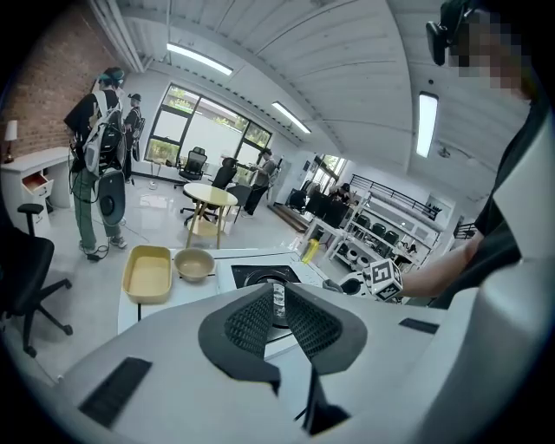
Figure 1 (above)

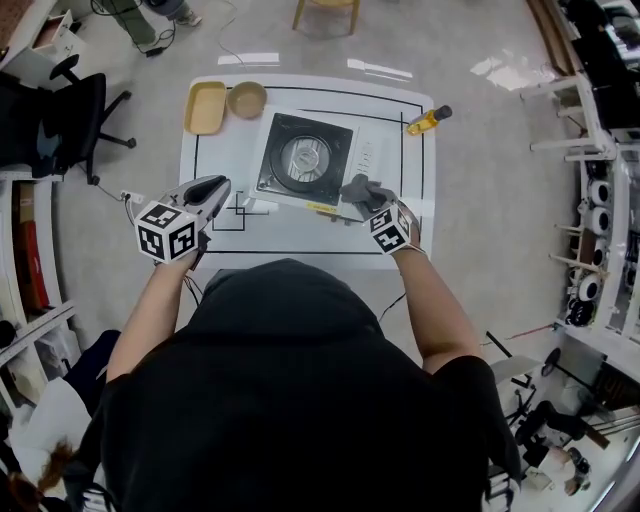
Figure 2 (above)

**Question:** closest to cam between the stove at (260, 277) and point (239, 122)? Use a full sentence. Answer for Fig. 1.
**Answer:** Of the stove at (260, 277) and point (239, 122), the lower depth value goes to the stove at (260, 277).

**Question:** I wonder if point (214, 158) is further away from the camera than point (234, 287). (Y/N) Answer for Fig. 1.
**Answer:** Y.

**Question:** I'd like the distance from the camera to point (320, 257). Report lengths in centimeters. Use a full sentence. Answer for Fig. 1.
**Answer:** Along the camera's viewing axis, point (320, 257) is 306 centimeters out.

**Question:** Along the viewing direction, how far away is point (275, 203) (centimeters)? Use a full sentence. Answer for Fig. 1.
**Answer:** Relative to the camera, point (275, 203) sits at a depth of 542 centimeters.

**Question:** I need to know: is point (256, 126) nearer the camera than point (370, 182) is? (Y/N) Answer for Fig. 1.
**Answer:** Y.

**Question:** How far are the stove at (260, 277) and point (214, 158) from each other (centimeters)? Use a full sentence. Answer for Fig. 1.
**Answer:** distance from the stove at (260, 277) to point (214, 158) is roughly 451 centimeters

